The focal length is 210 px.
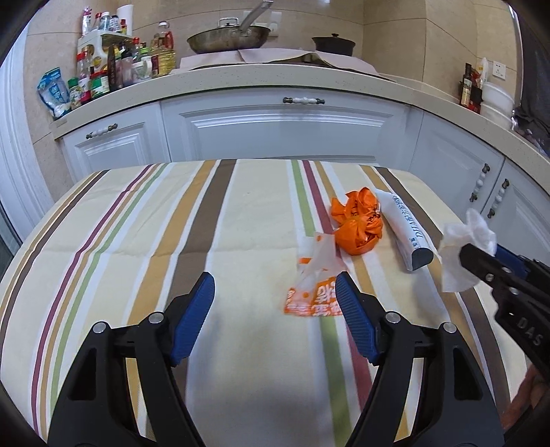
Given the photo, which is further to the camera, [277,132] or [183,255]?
[277,132]

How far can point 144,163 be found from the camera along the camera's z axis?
51.8cm

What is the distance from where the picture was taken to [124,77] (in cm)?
40.6

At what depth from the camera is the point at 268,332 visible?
5.48 inches

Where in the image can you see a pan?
(227, 35)

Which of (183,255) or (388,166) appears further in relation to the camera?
(388,166)

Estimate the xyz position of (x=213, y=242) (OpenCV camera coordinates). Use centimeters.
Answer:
(-6.4, 2.0, 20.8)

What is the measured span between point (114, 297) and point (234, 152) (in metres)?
0.51

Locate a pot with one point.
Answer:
(333, 42)

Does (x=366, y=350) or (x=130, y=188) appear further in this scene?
(x=130, y=188)

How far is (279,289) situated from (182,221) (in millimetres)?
139

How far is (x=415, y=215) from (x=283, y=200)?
0.610 ft

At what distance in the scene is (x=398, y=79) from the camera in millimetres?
660

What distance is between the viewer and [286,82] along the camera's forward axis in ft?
1.51

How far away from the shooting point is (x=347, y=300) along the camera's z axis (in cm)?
9.7

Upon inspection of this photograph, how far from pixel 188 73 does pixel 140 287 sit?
494 mm

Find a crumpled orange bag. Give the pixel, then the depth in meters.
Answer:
[357,224], 0.182 meters

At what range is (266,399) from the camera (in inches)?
3.96

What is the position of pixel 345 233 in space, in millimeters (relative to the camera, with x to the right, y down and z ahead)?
(62, 10, 184)

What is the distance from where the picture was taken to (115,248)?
193mm
